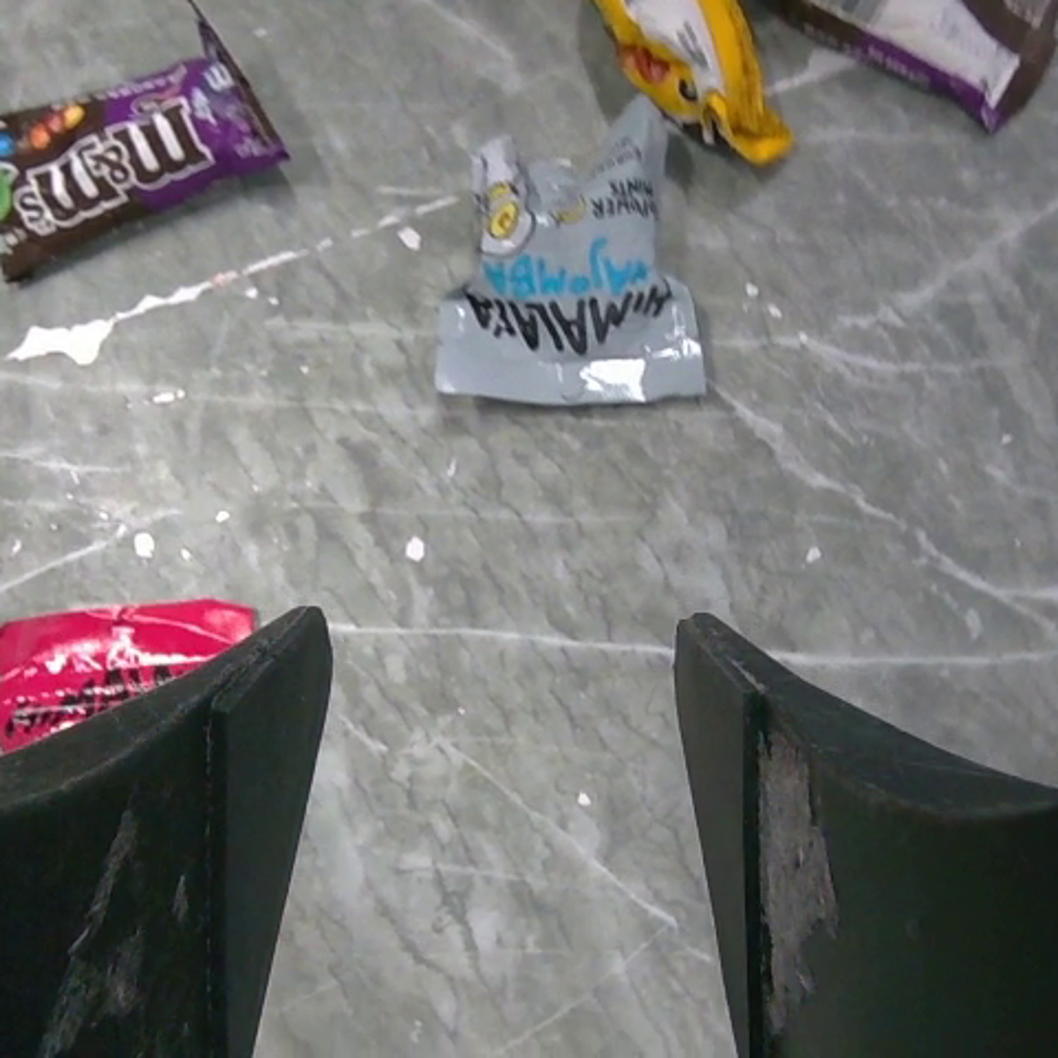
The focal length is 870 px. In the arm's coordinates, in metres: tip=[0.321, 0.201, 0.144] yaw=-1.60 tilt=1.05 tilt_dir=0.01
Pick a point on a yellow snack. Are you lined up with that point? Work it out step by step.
Yellow snack: at (686, 54)
Spot straight below the gripper: (553, 644)
Error right in the picture ~ 0.044 m
Error up in the picture ~ 0.186 m
Picture right, in the arm's axes = (cos(yaw), sin(yaw)) = (cos(-1.60), sin(-1.60)) = (-0.029, -1.000)
Picture up, in the arm's axes = (-sin(yaw), cos(yaw)) = (1.000, -0.029)
Move = error right * picture right + error up * picture up = 0.044 * (-0.029, -1.000) + 0.186 * (1.000, -0.029) = (0.185, -0.049) m
Target = tip + move = (0.321, 0.201) + (0.185, -0.049) = (0.506, 0.152) m
Length of the move = sqrt(0.185**2 + (-0.049)**2) = 0.191 m
Lined up (within 0.02 m)? 0.191 >= 0.02, so no
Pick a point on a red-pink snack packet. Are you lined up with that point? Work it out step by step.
Red-pink snack packet: at (65, 666)
Spot straight below the gripper: (553, 644)
Error right in the picture ~ -0.163 m
Error up in the picture ~ -0.009 m
Picture right, in the arm's axes = (cos(yaw), sin(yaw)) = (cos(-1.60), sin(-1.60)) = (-0.029, -1.000)
Picture up, in the arm's axes = (-sin(yaw), cos(yaw)) = (1.000, -0.029)
Move = error right * picture right + error up * picture up = -0.163 * (-0.029, -1.000) + (-0.009) * (1.000, -0.029) = (-0.004, 0.163) m
Target = tip + move = (0.321, 0.201) + (-0.004, 0.163) = (0.317, 0.364) m
Length of the move = sqrt((-0.004)**2 + 0.163**2) = 0.163 m
Lined up (within 0.02 m)? 0.163 >= 0.02, so no
